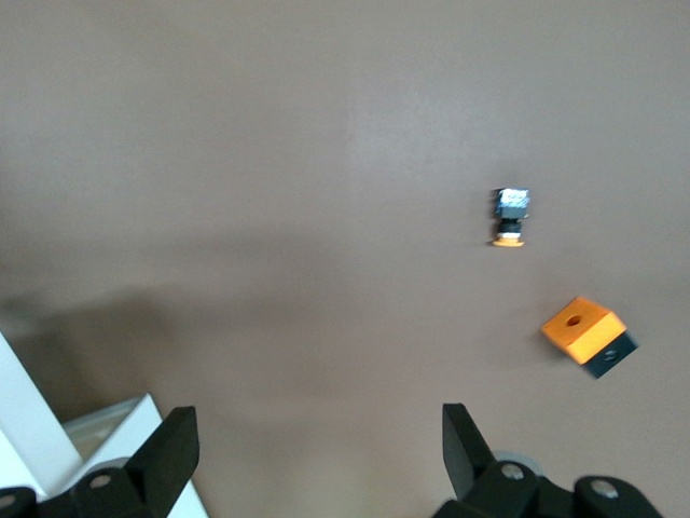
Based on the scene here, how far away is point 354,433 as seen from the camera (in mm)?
635

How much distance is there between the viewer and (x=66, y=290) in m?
0.579

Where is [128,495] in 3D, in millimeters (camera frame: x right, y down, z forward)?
(-52, 56, 98)

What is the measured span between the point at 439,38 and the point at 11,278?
2.169 ft

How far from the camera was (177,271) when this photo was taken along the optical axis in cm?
57.8

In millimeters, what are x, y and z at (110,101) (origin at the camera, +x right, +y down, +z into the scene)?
(-306, -205, 533)

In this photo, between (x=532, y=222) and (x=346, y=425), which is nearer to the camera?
(x=532, y=222)

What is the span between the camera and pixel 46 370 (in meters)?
0.600

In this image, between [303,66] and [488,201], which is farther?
[488,201]

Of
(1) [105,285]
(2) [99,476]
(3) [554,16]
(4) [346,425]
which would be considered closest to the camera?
(2) [99,476]

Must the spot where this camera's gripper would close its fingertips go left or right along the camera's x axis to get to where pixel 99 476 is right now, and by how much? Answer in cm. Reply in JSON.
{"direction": "left", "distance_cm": 5.2}

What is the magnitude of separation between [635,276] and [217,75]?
640 millimetres

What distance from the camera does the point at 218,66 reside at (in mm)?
528

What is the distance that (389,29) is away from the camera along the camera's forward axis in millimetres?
523

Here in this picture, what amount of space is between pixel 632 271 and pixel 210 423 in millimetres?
657

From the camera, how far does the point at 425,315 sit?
0.600 m

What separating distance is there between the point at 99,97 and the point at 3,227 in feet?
0.729

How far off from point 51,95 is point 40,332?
326mm

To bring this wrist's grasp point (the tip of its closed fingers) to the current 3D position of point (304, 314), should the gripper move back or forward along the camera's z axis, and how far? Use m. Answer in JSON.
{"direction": "forward", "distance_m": 0.431}

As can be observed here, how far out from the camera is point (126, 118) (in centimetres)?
53.7

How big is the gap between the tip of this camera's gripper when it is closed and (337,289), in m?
0.426

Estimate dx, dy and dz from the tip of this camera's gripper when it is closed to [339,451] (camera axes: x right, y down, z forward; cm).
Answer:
(-0.3, 23.5, 47.8)

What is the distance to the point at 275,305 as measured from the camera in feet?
1.941

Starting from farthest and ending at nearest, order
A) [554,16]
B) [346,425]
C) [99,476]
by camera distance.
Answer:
[346,425] > [554,16] > [99,476]

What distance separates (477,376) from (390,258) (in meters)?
0.224

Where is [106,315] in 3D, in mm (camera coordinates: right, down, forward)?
(-343, 78, 587)
